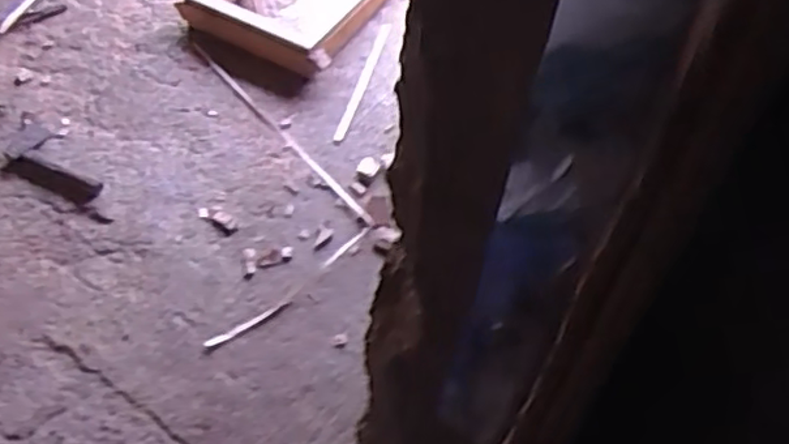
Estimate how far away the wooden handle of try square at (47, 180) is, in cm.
184.4
